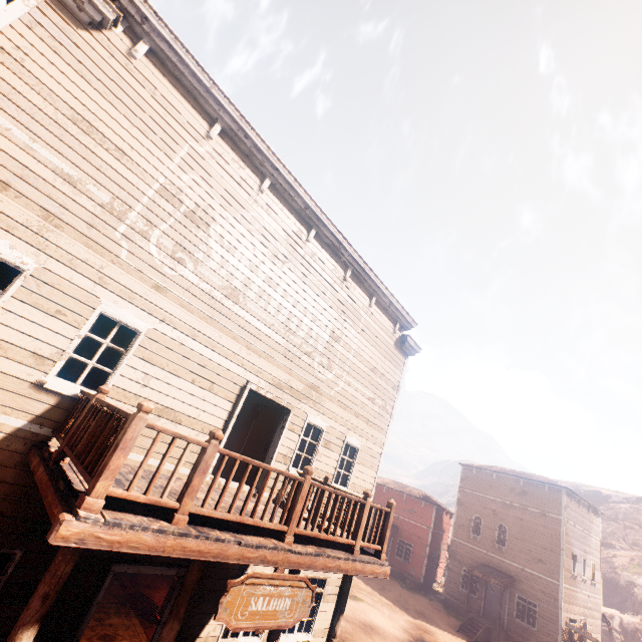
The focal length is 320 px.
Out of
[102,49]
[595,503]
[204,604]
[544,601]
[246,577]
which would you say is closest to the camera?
[246,577]

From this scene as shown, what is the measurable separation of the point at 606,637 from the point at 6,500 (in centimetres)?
4840

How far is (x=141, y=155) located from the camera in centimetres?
661

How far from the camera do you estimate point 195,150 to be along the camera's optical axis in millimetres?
7441

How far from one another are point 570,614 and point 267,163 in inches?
1287

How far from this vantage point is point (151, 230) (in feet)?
21.9

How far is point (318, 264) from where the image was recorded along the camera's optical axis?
401 inches

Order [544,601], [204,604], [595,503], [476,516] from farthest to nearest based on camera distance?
[595,503], [476,516], [544,601], [204,604]

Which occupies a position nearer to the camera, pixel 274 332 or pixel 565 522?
pixel 274 332

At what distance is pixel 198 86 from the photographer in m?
7.34

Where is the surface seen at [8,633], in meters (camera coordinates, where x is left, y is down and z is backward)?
(4.77, 4.77, -4.90)

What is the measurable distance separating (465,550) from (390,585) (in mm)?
6805

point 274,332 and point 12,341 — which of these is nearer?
point 12,341

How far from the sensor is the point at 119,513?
3.42 meters

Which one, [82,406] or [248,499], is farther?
[82,406]

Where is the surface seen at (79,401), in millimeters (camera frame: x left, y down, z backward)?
(4007, 1341, -5332)

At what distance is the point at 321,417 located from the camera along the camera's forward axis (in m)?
9.95

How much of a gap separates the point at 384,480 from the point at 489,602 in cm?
1275

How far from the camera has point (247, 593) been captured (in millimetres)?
4215

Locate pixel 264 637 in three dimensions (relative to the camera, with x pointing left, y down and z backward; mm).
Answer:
(1433, 8003, -8117)

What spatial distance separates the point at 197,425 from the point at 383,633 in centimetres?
1765

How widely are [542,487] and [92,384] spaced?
31328mm

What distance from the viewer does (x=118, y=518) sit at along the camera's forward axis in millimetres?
3268
